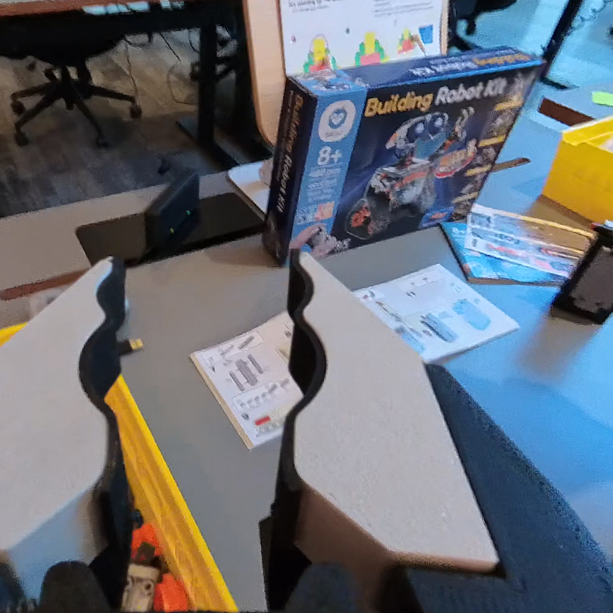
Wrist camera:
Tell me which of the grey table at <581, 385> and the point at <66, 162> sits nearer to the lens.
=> The grey table at <581, 385>.
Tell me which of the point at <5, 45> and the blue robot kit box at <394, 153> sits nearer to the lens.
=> The blue robot kit box at <394, 153>.
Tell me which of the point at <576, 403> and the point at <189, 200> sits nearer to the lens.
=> The point at <576, 403>.
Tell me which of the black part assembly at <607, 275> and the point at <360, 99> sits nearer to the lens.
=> The point at <360, 99>.
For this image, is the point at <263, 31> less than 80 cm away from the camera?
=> Yes.
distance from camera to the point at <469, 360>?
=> 58.9 cm.
